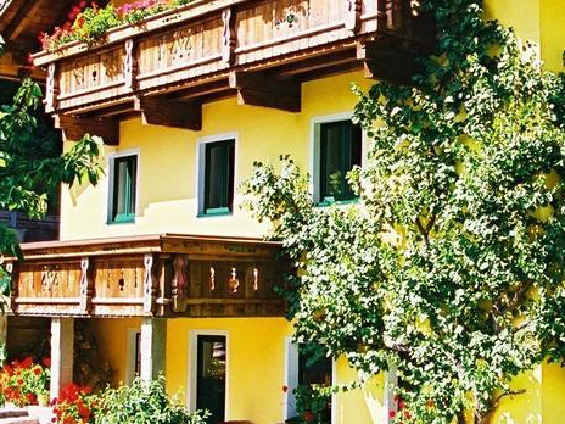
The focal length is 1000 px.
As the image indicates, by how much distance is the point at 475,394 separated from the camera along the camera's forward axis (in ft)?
40.2

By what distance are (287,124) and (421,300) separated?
16.0 ft

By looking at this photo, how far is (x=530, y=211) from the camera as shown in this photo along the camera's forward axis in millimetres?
12494

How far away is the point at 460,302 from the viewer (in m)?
12.5

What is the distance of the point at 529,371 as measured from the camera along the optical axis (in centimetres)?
1245

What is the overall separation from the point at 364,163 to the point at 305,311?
7.70 feet

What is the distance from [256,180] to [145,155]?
15.3 feet

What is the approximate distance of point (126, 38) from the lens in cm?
1769

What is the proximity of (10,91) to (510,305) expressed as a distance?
902 inches

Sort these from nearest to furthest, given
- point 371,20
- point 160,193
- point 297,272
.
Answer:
point 371,20 < point 297,272 < point 160,193

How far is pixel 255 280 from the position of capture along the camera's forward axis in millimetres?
15096

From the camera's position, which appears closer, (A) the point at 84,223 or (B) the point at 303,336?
(B) the point at 303,336

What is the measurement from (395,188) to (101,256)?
15.5 feet

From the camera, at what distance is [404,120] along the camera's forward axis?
13830 millimetres

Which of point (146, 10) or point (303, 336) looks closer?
point (303, 336)

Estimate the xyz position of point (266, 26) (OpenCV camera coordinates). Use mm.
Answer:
(-230, -2707, 14707)

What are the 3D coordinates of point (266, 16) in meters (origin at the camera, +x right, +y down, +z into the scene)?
(-0.23, -2.85, 14.72)

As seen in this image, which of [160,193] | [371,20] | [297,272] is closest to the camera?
[371,20]

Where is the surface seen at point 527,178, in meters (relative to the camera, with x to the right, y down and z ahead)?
(3.12, -0.43, 12.48)

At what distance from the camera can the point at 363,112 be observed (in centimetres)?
1432

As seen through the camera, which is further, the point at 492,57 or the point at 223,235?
the point at 223,235

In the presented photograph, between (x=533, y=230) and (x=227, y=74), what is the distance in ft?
18.2

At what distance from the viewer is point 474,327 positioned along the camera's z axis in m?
12.6
